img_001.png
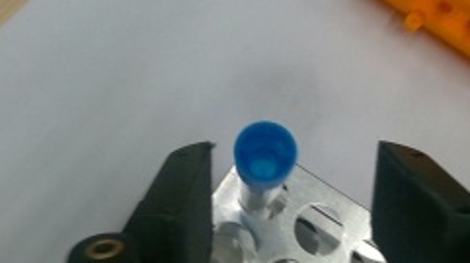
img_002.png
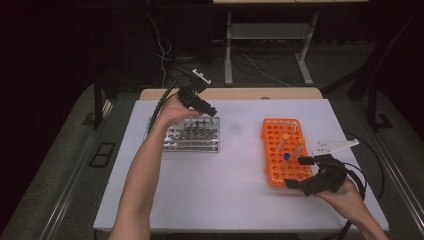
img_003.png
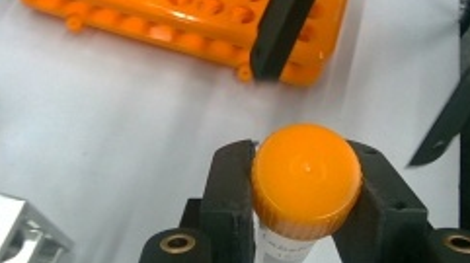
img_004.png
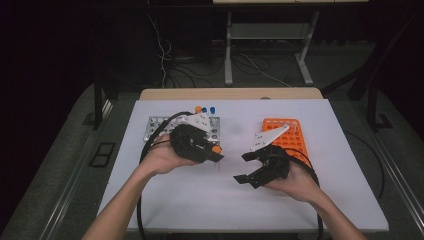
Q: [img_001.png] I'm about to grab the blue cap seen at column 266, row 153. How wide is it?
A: I'd put it at 1.6 centimetres.
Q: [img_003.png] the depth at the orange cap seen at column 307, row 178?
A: Close to 8.9 centimetres.
